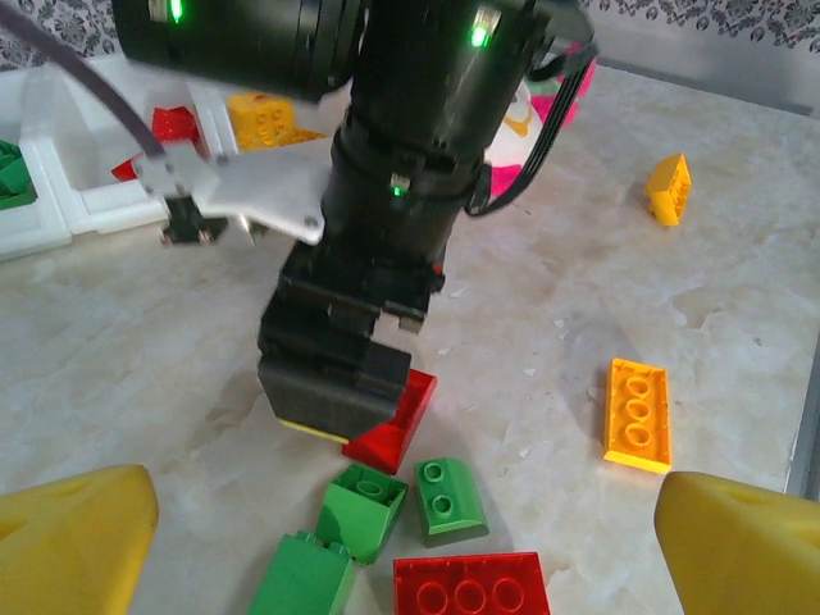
<question>How far must I translate sideways so my jaws align with the small orange plastic brick at <636, 434>? Give it in cm. Spell it out.</question>
<answer>thirteen centimetres to the right</answer>
<question>Need the left-right offset of the green brick at <454, 518> wrt the fingertips. Give it in cm. Spell it out.</question>
<answer>two centimetres to the right</answer>
<question>left or right of the jaws: the red lego at <502, 583></question>
<answer>right</answer>
<question>From this vantage point, how far off is the green brick at <454, 518>? Give it in cm. Spell it out.</question>
<answer>twenty-two centimetres</answer>
<question>How far must the jaws travel forward to reach the level of the red lego at <502, 583>? Give it in cm. Spell it out.</question>
<answer>seven centimetres</answer>
